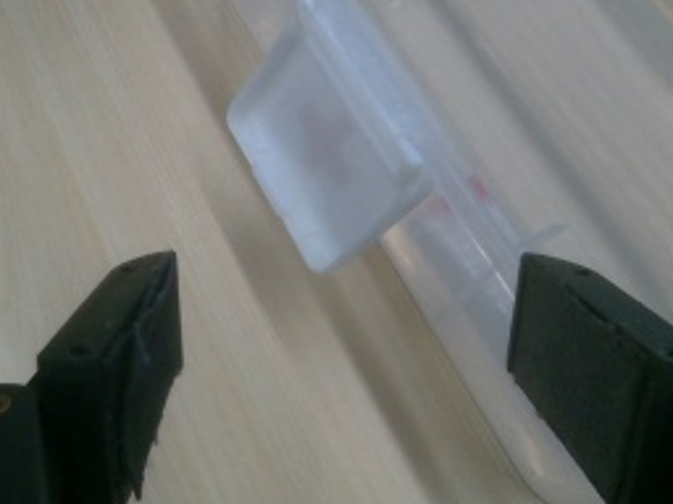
Could you figure out which of the spot at pixel (611,232) and the spot at pixel (311,203) is farther away? -> spot at pixel (611,232)
how far apart the spot at pixel (311,203) and the spot at pixel (180,127)
In cm, please. Digits only. -> 10.1
Taking the spot at pixel (350,177) as the closer one, how much farther is the spot at pixel (379,250)? In cm, please. Digits only. -> 6.9
What's the depth to the spot at pixel (180,127)? In cm, please. Digits only. -> 25.4
